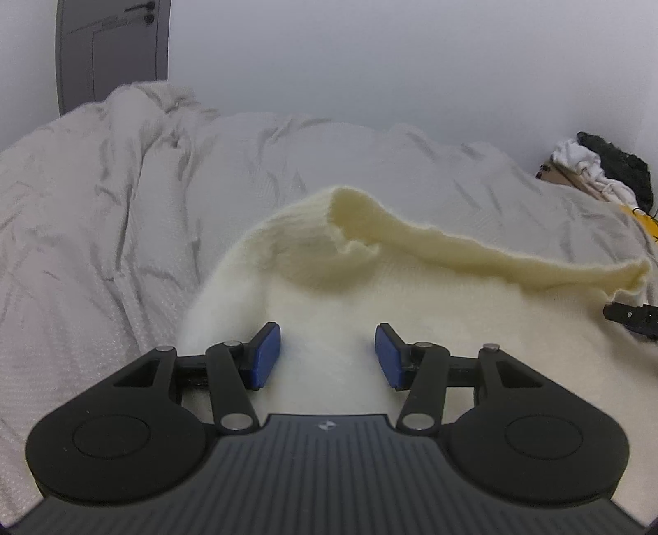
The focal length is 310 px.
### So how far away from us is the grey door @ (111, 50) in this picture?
96.1 cm

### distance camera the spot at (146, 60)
100.4 cm

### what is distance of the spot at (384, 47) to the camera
84.6 cm

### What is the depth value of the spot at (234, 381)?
7.8 cm

